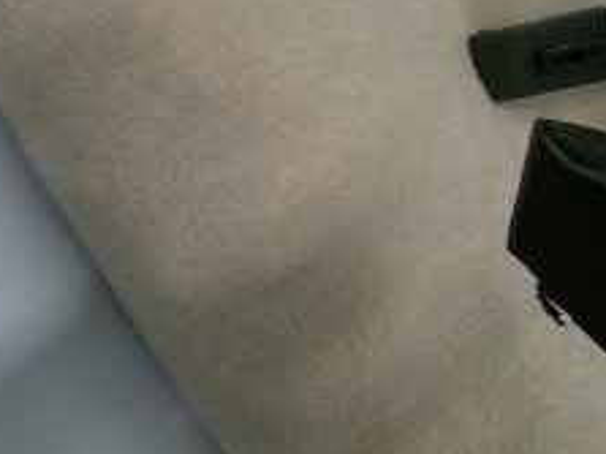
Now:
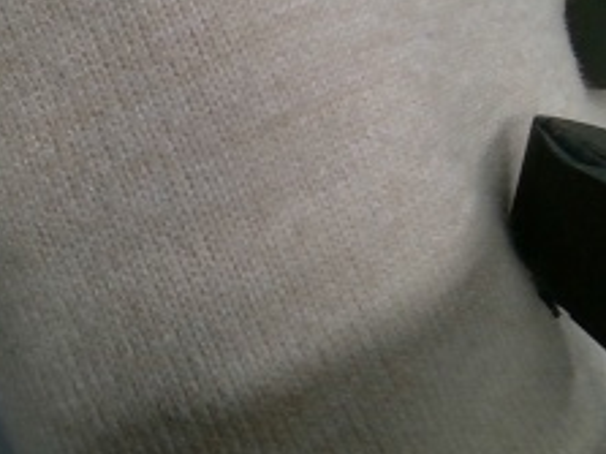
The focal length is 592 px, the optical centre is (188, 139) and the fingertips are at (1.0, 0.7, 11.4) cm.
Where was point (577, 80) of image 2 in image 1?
[486, 96]
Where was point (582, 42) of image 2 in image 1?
[483, 70]
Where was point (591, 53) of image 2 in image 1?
[490, 76]
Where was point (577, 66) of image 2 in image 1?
[483, 87]
